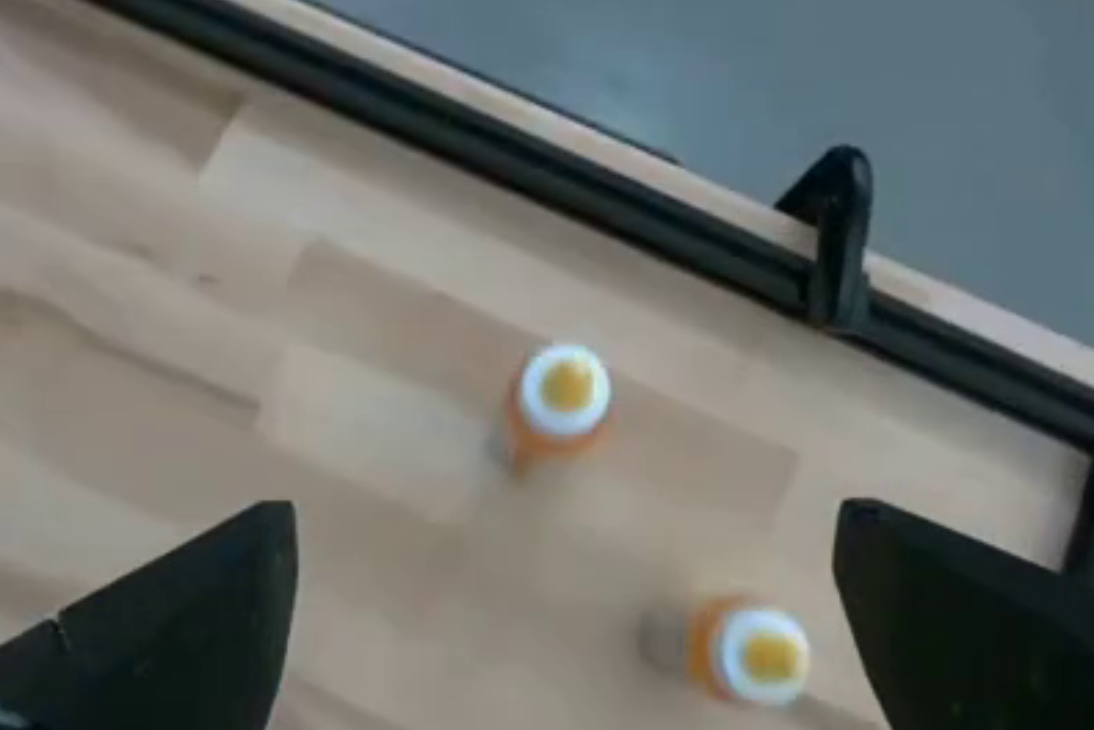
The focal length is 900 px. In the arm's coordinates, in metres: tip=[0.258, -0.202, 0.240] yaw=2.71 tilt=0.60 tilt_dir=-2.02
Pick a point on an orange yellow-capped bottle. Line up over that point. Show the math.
Orange yellow-capped bottle: pixel (559, 391)
Spot straight below the gripper: (525, 592)
Gap right in the image ≈ 0.007 m
Gap up in the image ≈ 0.057 m
Image right, in the arm's axes = (cos(yaw), sin(yaw)) = (cos(2.71), sin(2.71)) = (-0.908, 0.418)
Image up, in the arm's axes = (-sin(yaw), cos(yaw)) = (-0.418, -0.908)
Move = gap right * image right + gap up * image up = 0.007 * (-0.908, 0.418) + 0.057 * (-0.418, -0.908) = (-0.030, -0.049) m
Target = tip + move = (0.258, -0.202) + (-0.030, -0.049) = (0.228, -0.251) m
Distance to move = sqrt((-0.030)^2 + (-0.049)^2) = 0.057 m
Lined up before the move (within 0.02 m)? 0.057 >= 0.02, so no
